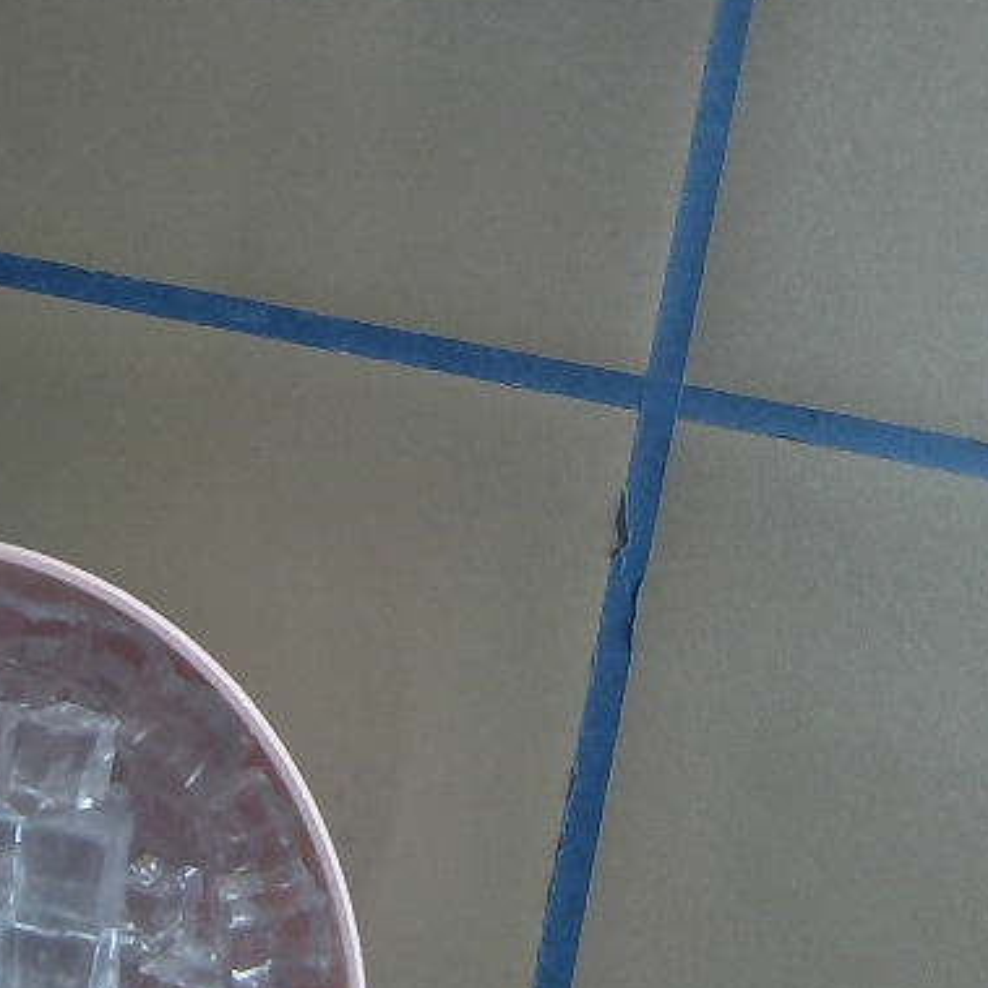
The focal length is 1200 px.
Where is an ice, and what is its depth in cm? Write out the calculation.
Pixel: (69, 887)
Edges: (67, 925), (78, 811)
Span in the image = sqrt((78 - 67)^2 + (925 - 811)^2) = 115 px
True span: about 2.6 cm
Depth = focal length * true span / span in the image = 1200 * 2.6 / 115 = 27.1 cm
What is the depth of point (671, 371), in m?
0.348
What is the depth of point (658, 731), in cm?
33.8
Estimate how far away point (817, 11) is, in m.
0.356
